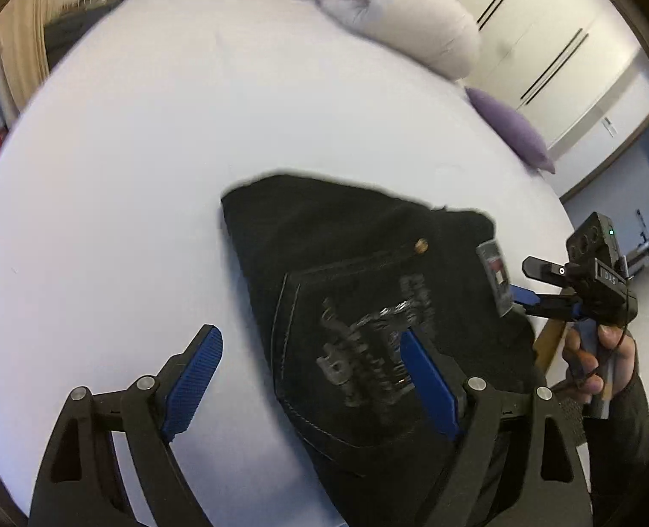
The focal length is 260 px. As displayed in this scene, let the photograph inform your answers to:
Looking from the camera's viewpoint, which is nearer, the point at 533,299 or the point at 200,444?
the point at 200,444

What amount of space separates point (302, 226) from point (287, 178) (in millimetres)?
53

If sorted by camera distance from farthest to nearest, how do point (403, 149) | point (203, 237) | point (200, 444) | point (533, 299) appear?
point (403, 149), point (533, 299), point (203, 237), point (200, 444)

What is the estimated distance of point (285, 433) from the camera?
157 mm

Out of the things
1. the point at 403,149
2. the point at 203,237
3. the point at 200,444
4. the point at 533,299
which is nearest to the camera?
the point at 200,444

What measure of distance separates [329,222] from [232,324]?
105 millimetres

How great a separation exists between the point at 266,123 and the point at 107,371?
301 millimetres

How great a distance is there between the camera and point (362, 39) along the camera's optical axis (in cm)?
68.6

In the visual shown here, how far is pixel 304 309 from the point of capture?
6.60 inches

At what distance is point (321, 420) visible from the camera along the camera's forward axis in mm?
149

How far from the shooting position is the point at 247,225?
0.614 feet

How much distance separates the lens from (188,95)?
10.23 inches

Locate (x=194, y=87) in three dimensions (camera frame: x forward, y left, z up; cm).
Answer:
(27.0, 17.6, 24.3)

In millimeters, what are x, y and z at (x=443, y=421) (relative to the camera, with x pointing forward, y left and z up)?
(67, -38, -50)

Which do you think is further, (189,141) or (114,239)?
(189,141)

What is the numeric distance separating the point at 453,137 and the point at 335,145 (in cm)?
37.1

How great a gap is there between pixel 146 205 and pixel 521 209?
0.702 m

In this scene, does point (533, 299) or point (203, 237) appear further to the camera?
point (533, 299)

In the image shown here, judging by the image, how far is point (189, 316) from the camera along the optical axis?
16.4cm

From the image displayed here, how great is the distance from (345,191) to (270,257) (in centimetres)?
9.5

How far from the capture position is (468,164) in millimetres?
465

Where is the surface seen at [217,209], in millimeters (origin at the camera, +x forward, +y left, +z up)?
(208, 90, 46)

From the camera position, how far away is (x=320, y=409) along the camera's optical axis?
0.151 meters
